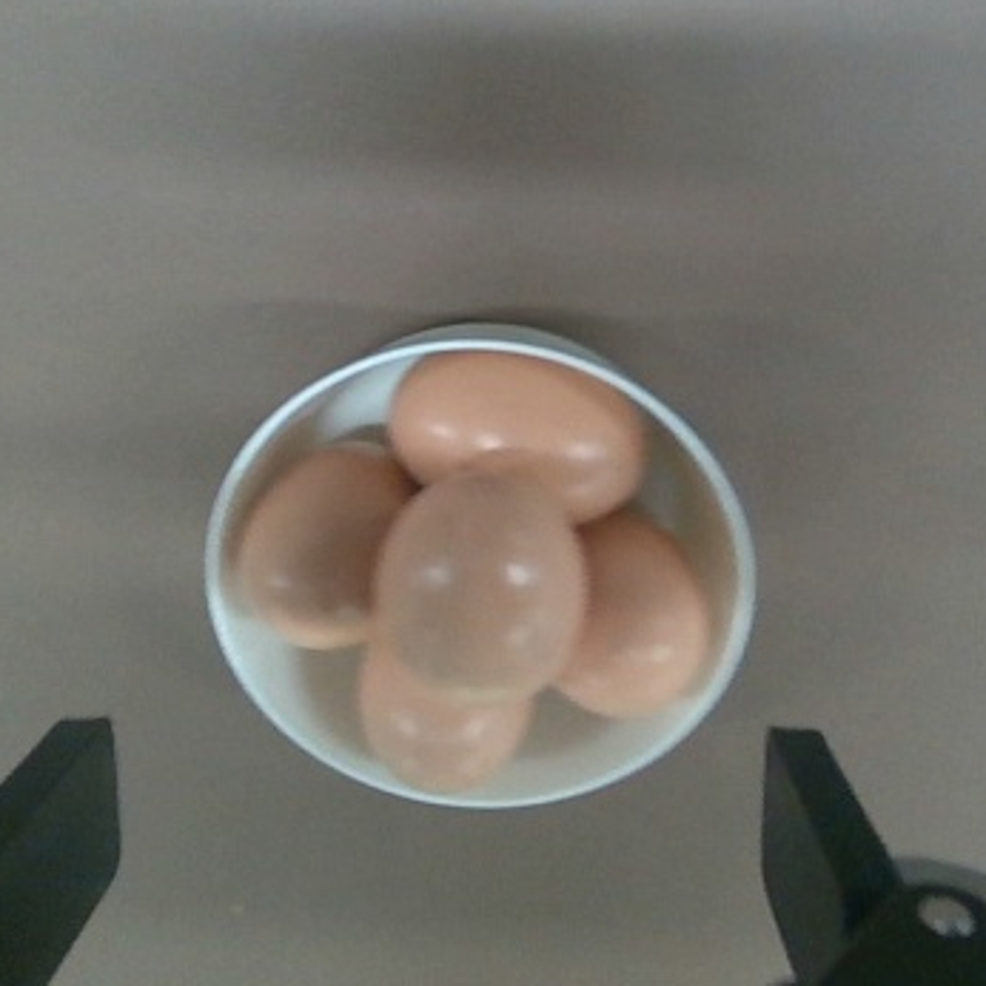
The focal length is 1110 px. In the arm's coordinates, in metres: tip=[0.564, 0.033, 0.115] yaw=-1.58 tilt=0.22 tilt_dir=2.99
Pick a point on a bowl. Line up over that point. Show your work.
Bowl: at (480, 565)
Spot straight below the gripper: (471, 577)
Error right in the picture ≈ 0.002 m
Error up in the picture ≈ 0.002 m
Picture right, in the arm's axes = (cos(yaw), sin(yaw)) = (cos(-1.58), sin(-1.58)) = (-0.009, -1.000)
Picture up, in the arm's axes = (-sin(yaw), cos(yaw)) = (1.000, -0.009)
Move = error right * picture right + error up * picture up = 0.002 * (-0.009, -1.000) + 0.002 * (1.000, -0.009) = (0.002, -0.002) m
New position = tip + move = (0.564, 0.033) + (0.002, -0.002) = (0.566, 0.031) m
Length of the move = sqrt(0.002^2 + (-0.002)^2) = 0.003 m
Lined up already (within 0.02 m)? 0.003 < 0.02, so yes
